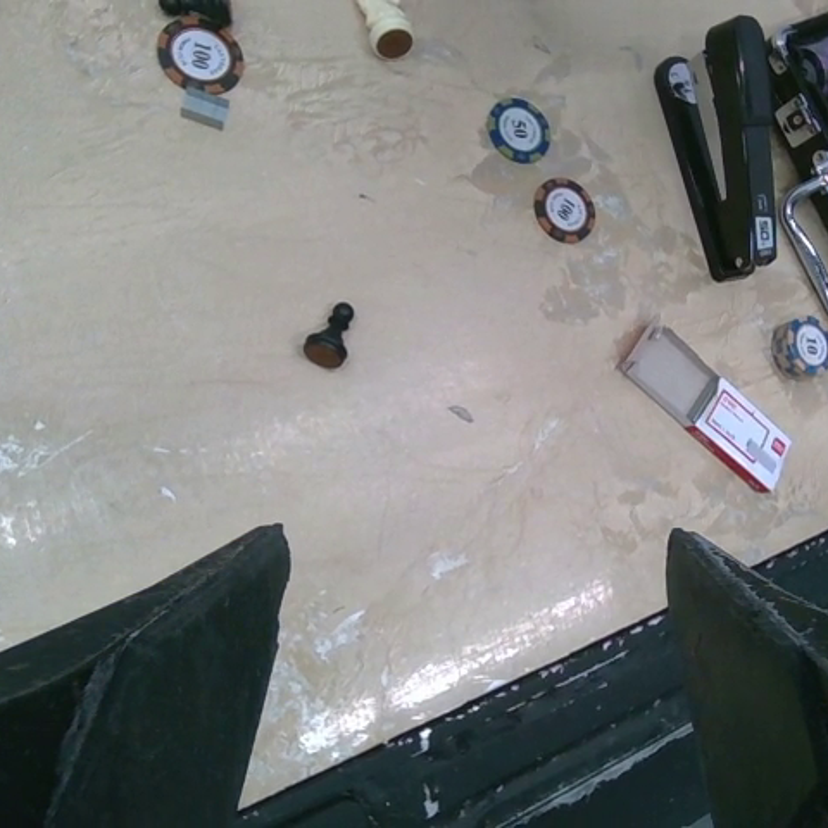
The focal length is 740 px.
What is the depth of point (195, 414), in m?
0.34
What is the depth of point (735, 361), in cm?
47.8
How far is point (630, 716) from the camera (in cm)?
40.3
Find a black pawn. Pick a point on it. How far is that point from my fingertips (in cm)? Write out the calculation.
Where the fingertips would meet: pixel (476, 542), depth ≈ 14.8 cm
Black pawn: pixel (325, 349), depth ≈ 35.4 cm
Forward = object depth - fingertip depth = 35.4 - 14.8 = 20.6 cm
Right of the fingertips ≈ -8.4 cm
Down from the fingertips ≈ -5.8 cm
Straight-line distance = √(forward² + right² + down²) = √(20.6² + (-8.4)² + (-5.8)²) = 23.0 cm
